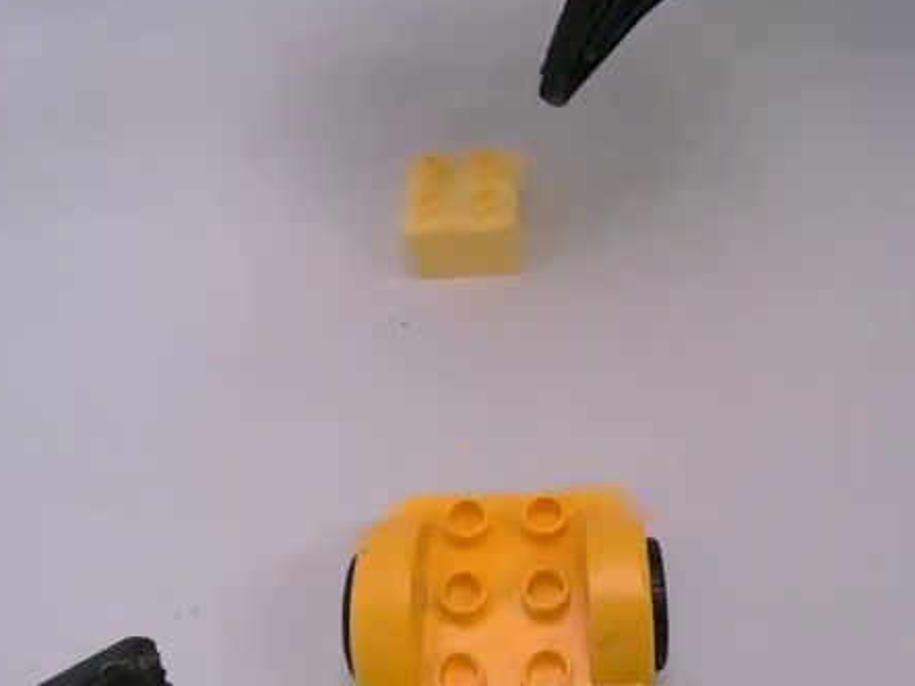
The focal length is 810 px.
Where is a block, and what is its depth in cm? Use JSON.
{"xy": [461, 201], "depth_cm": 23.3}
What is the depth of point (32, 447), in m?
0.210
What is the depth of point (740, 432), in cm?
20.6
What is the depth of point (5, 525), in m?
0.196
